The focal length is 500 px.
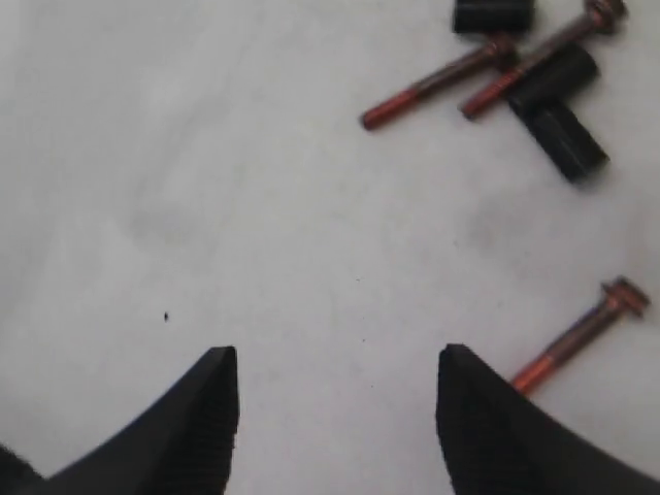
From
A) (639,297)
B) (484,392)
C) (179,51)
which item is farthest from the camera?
(179,51)

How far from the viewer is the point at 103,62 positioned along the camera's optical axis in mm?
301

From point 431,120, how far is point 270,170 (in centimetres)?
8.6

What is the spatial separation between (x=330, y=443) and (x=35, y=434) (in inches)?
7.26

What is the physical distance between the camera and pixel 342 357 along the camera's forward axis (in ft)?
0.828

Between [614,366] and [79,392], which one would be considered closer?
[614,366]

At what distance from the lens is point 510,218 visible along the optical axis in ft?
0.764

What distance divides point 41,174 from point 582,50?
300mm

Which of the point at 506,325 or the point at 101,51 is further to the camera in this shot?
the point at 101,51

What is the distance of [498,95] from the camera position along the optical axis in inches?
9.13

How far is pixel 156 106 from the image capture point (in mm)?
290

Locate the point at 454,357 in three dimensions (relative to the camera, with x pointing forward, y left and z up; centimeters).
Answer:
(10.6, -2.5, -2.7)

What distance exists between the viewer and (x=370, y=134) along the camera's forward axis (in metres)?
0.254

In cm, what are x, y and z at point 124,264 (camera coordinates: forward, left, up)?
(29.1, 12.0, -2.2)

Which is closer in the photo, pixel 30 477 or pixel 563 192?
pixel 563 192

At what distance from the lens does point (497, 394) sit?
91mm

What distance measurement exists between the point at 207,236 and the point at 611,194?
0.198 metres

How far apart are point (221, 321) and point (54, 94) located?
6.87 inches

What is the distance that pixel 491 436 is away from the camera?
0.085 meters

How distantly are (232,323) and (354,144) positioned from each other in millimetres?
114

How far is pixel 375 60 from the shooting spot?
255 mm

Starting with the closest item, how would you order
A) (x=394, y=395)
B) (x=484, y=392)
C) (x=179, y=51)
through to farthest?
(x=484, y=392)
(x=394, y=395)
(x=179, y=51)

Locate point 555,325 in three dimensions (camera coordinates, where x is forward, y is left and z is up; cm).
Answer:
(22.5, -9.8, -4.4)
